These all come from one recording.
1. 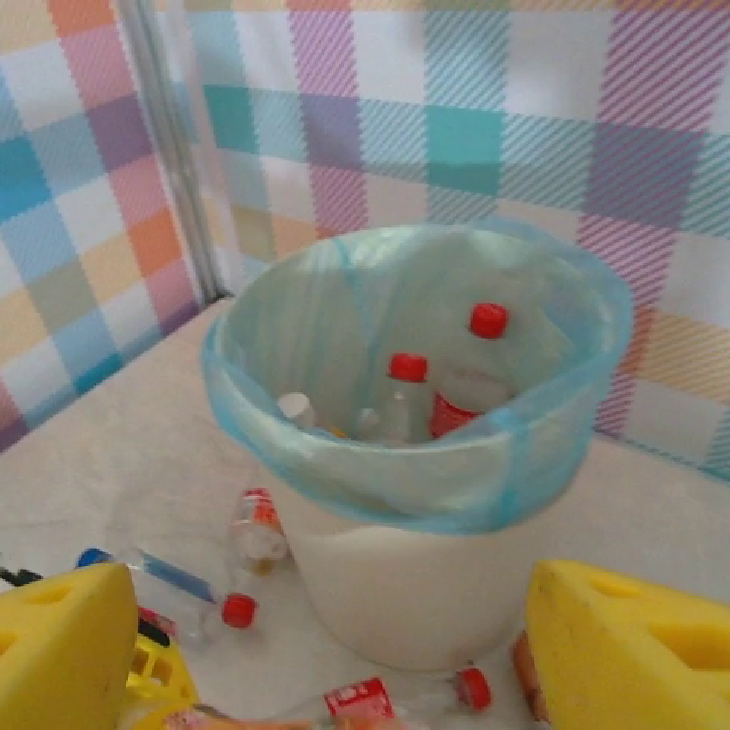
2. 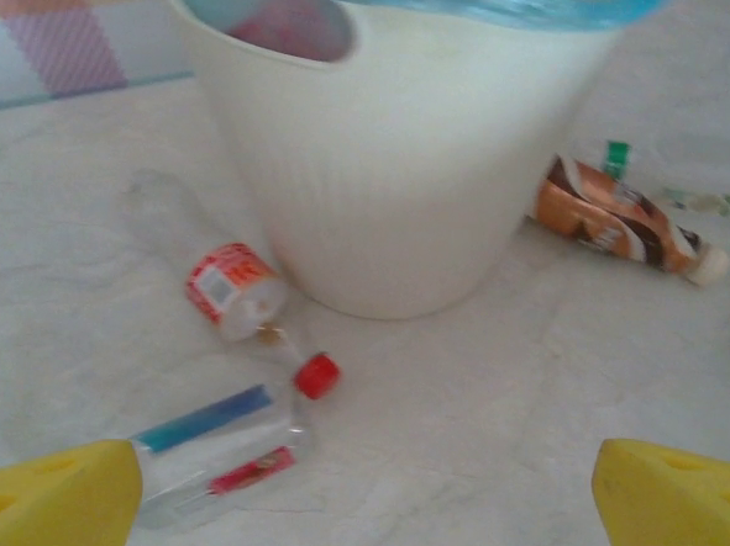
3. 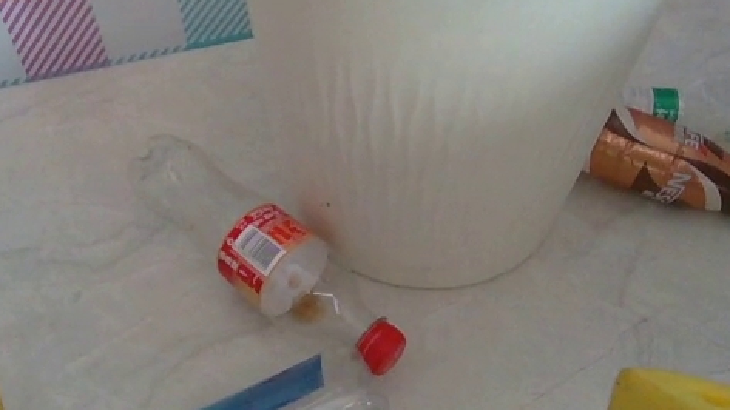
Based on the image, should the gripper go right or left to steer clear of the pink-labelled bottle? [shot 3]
right

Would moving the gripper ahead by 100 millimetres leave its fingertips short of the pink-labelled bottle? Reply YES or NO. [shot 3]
YES.

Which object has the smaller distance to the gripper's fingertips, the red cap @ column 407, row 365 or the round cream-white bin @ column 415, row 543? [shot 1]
round cream-white bin

